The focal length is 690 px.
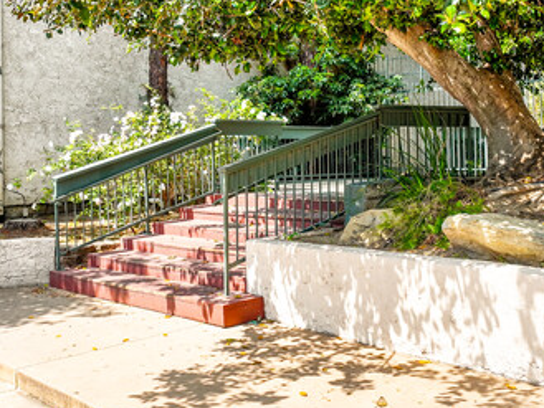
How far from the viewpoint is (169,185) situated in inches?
384

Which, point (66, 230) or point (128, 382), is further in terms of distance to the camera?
point (66, 230)

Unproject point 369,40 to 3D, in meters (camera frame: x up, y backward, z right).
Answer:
(1.81, -7.53, 1.08)

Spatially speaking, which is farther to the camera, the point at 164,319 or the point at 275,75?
the point at 275,75

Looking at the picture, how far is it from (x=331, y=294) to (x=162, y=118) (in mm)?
5764

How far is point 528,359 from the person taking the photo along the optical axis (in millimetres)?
4411

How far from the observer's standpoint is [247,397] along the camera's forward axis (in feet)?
14.2

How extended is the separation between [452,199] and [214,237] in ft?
8.90

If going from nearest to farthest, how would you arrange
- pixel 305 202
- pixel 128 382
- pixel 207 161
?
pixel 128 382 < pixel 305 202 < pixel 207 161

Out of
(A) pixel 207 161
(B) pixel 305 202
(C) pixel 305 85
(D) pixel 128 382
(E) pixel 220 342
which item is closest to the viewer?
(D) pixel 128 382

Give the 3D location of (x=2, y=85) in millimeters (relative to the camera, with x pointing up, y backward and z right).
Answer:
(2063, -11740, -4670)

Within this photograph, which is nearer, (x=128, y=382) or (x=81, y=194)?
(x=128, y=382)

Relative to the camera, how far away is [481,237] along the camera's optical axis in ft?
17.0

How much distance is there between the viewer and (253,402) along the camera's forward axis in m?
4.25

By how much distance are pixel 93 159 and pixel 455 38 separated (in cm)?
568

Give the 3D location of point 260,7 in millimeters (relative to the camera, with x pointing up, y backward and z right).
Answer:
(1748, -6010, -104)

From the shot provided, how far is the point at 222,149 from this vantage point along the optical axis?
961 cm

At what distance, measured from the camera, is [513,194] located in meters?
6.06

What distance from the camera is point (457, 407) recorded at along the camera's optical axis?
13.4ft

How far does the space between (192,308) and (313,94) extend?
21.6 ft

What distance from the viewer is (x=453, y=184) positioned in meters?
6.70

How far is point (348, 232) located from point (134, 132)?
4.69 m

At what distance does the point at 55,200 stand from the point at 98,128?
561 centimetres
